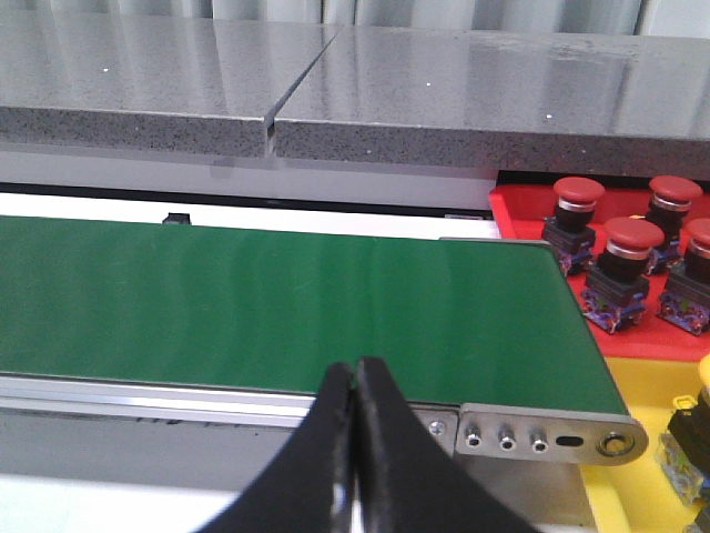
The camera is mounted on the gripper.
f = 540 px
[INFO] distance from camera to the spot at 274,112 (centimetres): 53.1
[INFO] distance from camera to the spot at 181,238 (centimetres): 35.7
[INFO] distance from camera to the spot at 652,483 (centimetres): 28.2
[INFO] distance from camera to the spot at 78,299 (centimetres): 29.8
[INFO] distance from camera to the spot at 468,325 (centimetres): 28.2
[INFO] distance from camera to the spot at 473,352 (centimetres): 26.4
